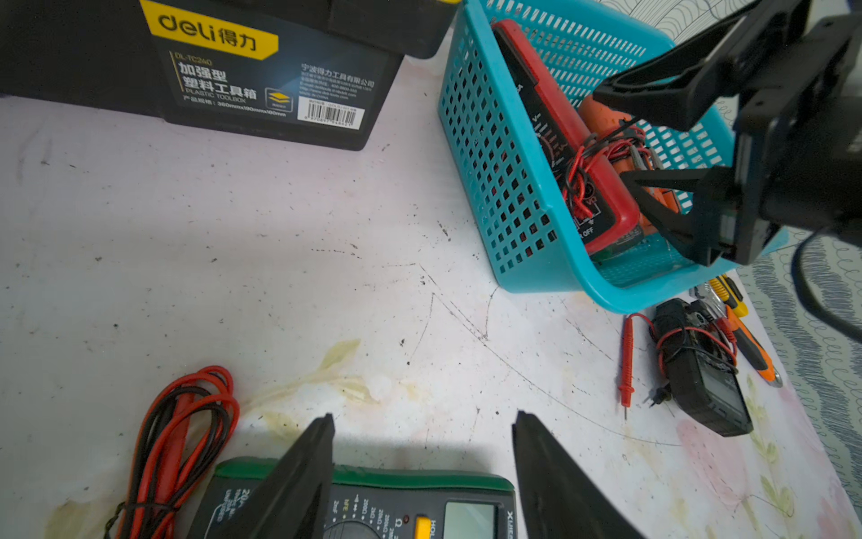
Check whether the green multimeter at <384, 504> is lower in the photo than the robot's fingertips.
Yes.

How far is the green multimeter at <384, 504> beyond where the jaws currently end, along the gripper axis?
0.9 inches or so.

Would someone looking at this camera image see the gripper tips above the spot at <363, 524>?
Yes.

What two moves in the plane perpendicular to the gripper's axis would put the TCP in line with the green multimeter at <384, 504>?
Aligning the claw with the green multimeter at <384, 504> in the end effector's frame takes 0.8 inches left and 3.3 inches down.

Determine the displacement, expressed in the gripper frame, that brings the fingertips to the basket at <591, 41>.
The basket at <591, 41> is 6.8 inches right, 5.4 inches up and 12.4 inches forward.

